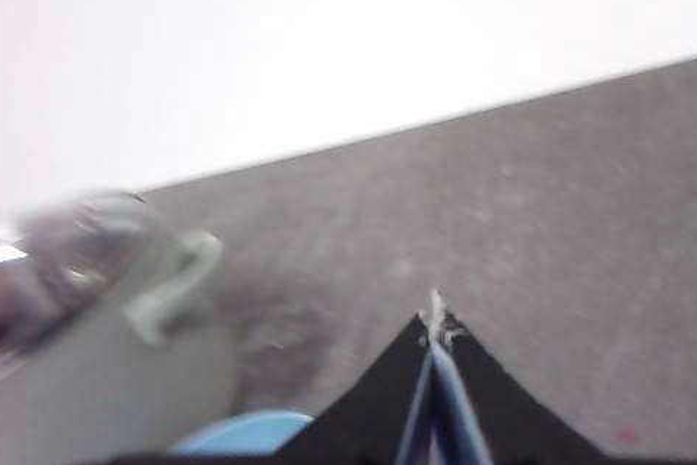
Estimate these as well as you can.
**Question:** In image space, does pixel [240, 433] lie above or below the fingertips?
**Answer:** Below

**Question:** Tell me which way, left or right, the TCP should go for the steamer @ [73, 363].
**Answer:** Left

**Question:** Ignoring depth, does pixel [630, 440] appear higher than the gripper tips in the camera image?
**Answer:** No

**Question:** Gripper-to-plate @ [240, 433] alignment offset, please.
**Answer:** Left: 9.7 centimeters / down: 15.5 centimeters

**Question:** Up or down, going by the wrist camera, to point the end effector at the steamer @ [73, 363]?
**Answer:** Down

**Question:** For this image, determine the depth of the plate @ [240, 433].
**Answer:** 33.0 centimeters

